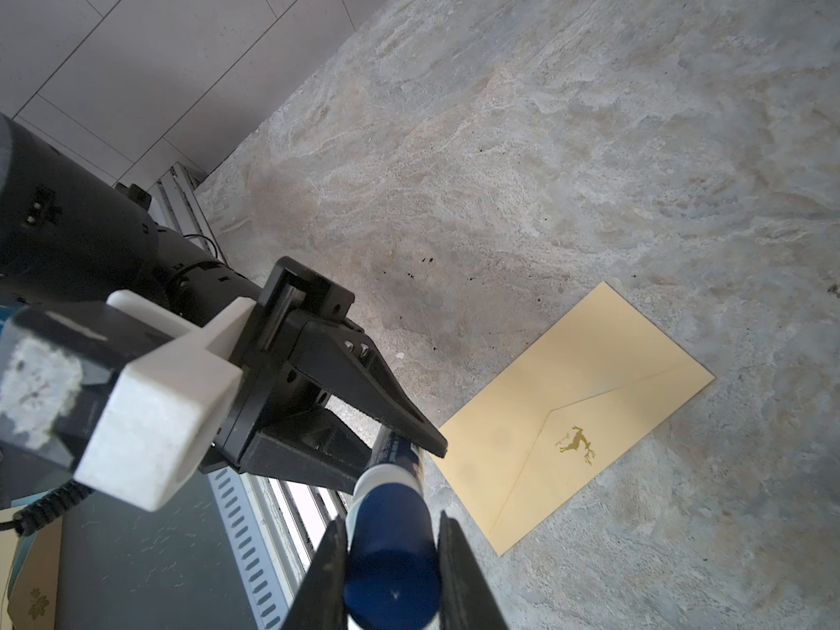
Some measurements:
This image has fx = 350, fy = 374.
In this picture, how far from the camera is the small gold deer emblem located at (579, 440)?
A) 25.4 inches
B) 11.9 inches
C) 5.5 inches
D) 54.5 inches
B

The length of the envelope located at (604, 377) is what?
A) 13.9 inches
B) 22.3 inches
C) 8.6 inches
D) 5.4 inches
C

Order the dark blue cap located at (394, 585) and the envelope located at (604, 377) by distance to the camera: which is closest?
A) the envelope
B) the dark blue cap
B

